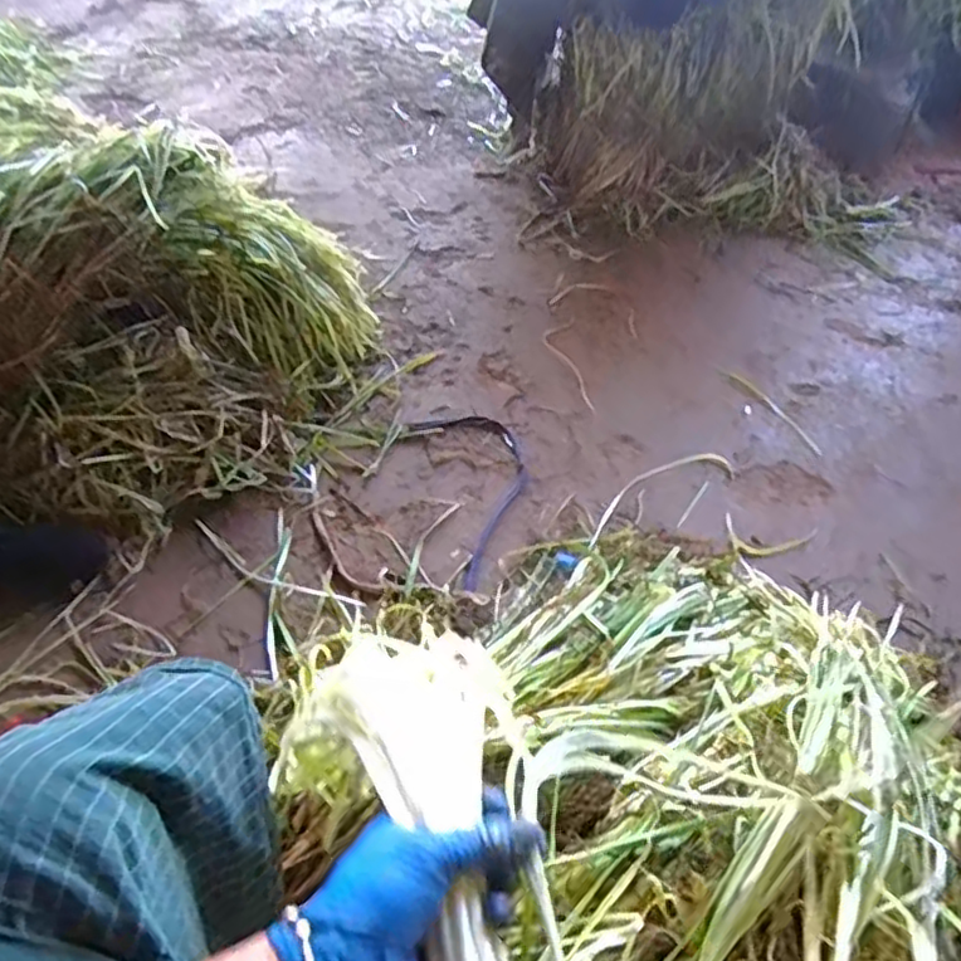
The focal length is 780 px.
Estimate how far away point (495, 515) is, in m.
1.092
